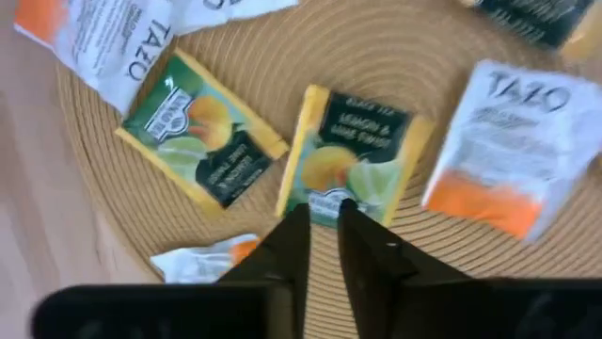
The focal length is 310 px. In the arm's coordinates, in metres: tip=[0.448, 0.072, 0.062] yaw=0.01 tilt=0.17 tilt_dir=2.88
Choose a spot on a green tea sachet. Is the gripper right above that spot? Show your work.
Green tea sachet: pixel (360, 139)
Where the gripper would land: (338, 166)
Gap right in the image ≈ 0.010 m
Gap up in the image ≈ 0.016 m
Image right, in the arm's axes = (cos(yaw), sin(yaw)) = (cos(0.01), sin(0.01)) = (1.000, 0.010)
Image up, in the arm's axes = (-sin(yaw), cos(yaw)) = (-0.010, 1.000)
Move = gap right × image right + gap up × image up = 0.010 × (1.000, 0.010) + 0.016 × (-0.010, 1.000) = (0.010, 0.016) m
Target = tip + move = (0.448, 0.072) + (0.010, 0.016) = (0.458, 0.088) m
Length of the move = √(0.010² + 0.016²) = 0.019 m
Lined up (within 0.02 m)? 0.019 < 0.02, so yes
